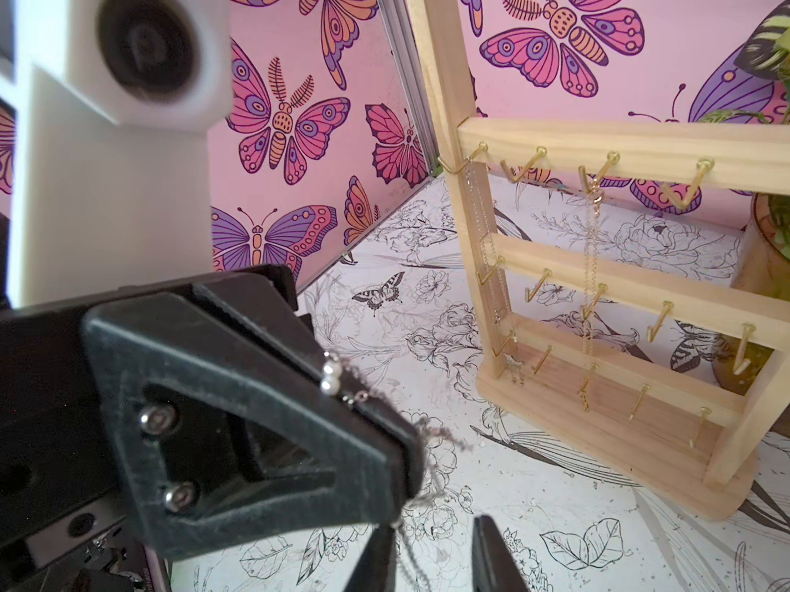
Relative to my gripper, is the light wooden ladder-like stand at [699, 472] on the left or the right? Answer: right
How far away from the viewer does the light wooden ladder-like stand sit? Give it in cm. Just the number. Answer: 31.0
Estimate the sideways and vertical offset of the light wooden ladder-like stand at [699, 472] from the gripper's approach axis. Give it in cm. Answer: right: 21.9, then down: 15.2
